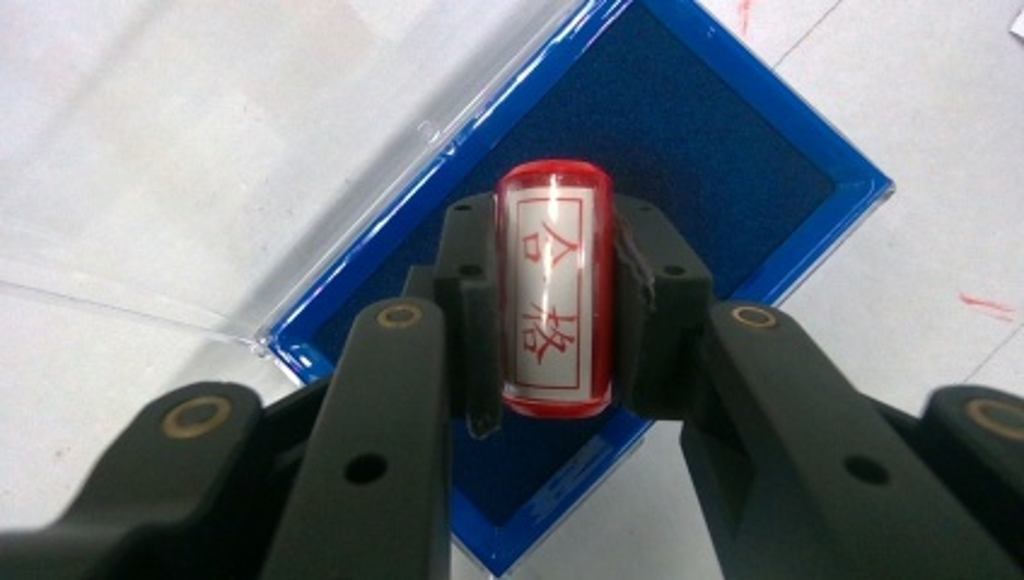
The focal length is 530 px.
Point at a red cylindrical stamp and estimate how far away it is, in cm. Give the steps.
Location: (556, 223)
Edge pixels: (554, 160), (554, 416)
Span in the image = 416 - 160 = 256 px
True span ≈ 4.9 cm
Depth = focal length · true span / span in the image = 530 · 4.9 / 256 = 10.1 cm
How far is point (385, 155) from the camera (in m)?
0.144
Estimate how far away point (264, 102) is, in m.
0.146
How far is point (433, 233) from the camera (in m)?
0.129
